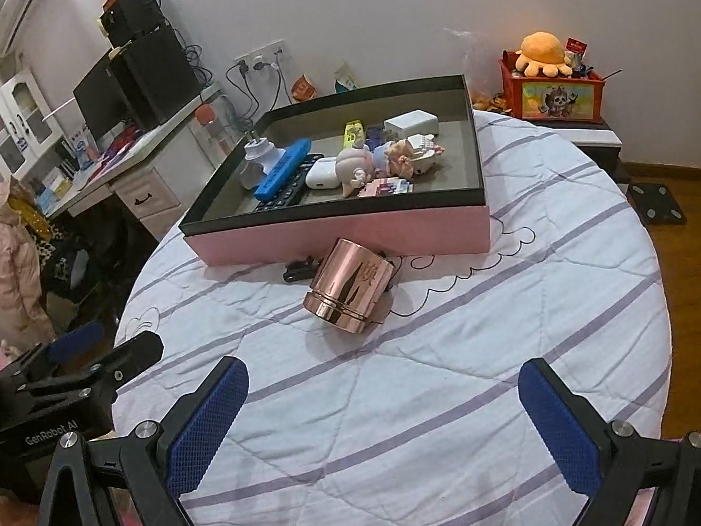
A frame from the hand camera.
Q1. To make the white charger at 411,122's bounding box enclose the orange plush at 542,54 as well, do you extend it on the right or left side?
A1. right

Q2. Assuming identical actual sizes, which would cover fewer pixels: the white charger at 411,122 or the orange plush at 542,54?
A2. the orange plush

Q3. Viewing this photo upside down, on which side of the orange plush at 542,54 does the doll at 382,159 appear: left or right?
A3. right

